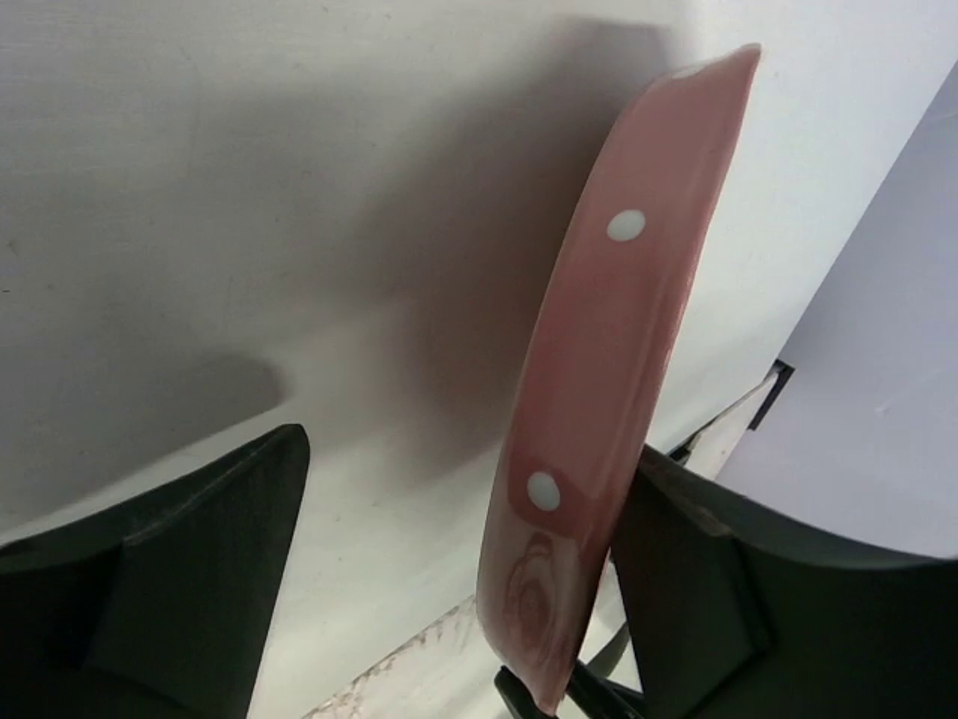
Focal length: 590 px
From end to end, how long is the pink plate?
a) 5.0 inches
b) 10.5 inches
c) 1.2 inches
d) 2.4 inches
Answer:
a) 5.0 inches
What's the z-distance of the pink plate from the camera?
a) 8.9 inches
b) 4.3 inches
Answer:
b) 4.3 inches
